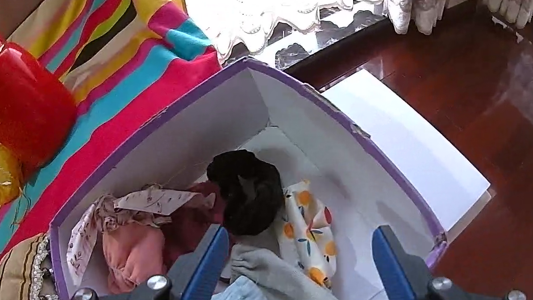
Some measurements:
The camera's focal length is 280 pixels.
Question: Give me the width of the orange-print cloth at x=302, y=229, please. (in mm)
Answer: 53 millimetres

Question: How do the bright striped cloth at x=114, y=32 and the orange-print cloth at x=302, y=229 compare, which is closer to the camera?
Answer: The orange-print cloth

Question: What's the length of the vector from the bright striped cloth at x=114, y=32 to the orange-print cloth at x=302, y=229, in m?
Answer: 0.485 metres

